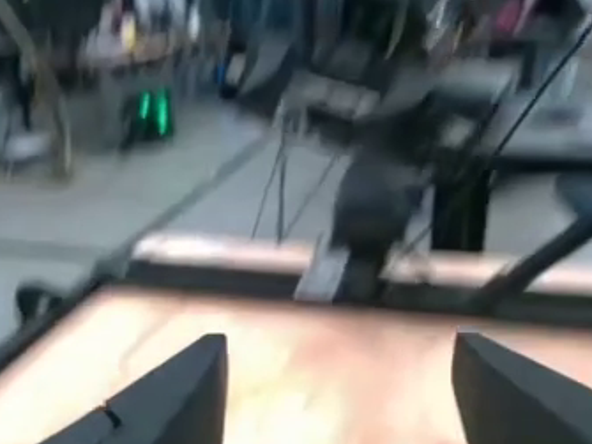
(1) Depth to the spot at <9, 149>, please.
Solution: 14.7 ft.
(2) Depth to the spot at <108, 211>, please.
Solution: 11.8 ft.
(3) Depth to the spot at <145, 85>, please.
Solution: 16.6 ft.
